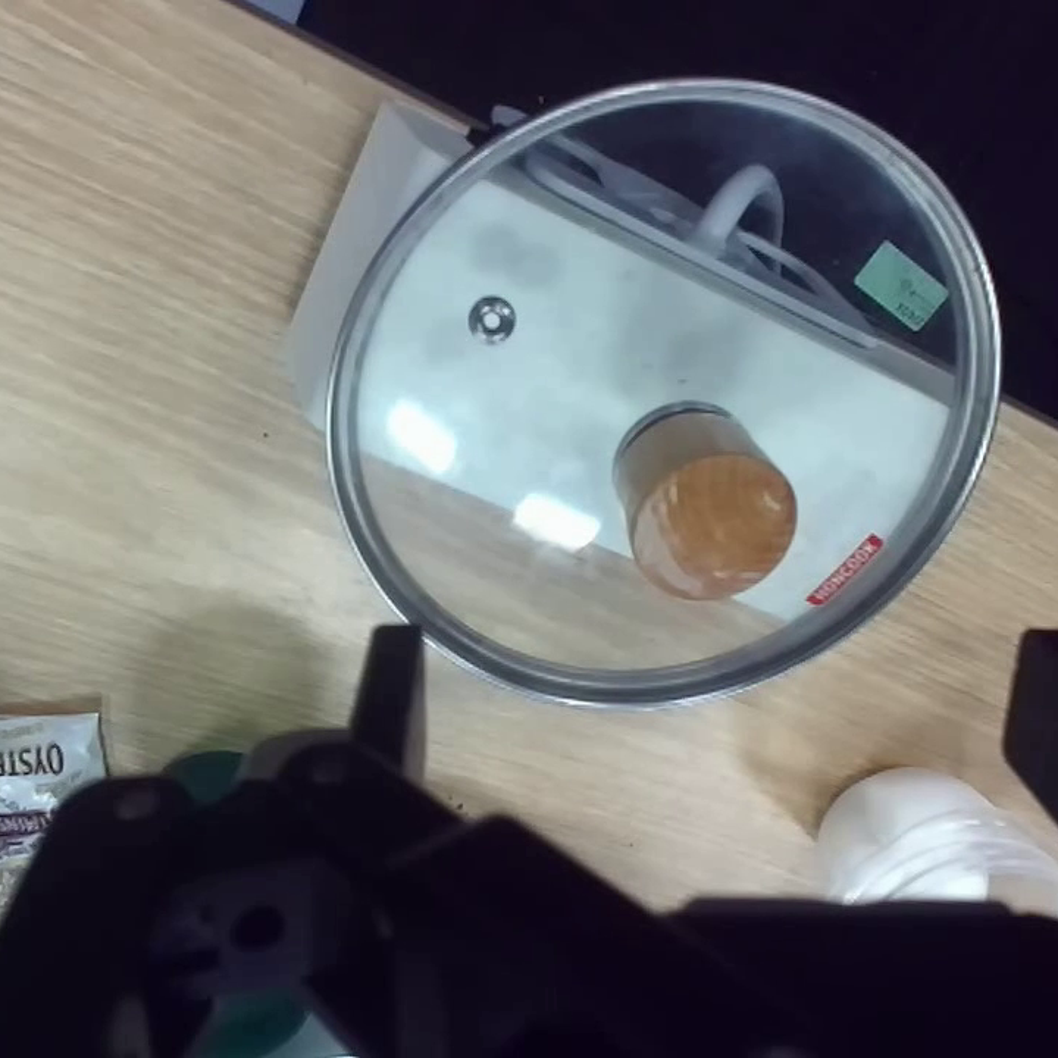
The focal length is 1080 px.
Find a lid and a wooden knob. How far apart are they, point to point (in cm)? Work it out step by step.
Lid: pixel (672, 350), depth: about 28.0 cm
Wooden knob: pixel (710, 504), depth: about 22.8 cm
Difference across the image: about 4.2 cm
Depth difference = 28.0 - 22.8 = 5.2 cm
Straight-line distance = sqrt(difference across the image^2 + depth difference^2) = sqrt(4.2^2 + 5.2^2) = 6.7 cm
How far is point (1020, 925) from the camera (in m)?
0.095
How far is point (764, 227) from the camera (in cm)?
31.5
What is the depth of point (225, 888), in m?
0.110
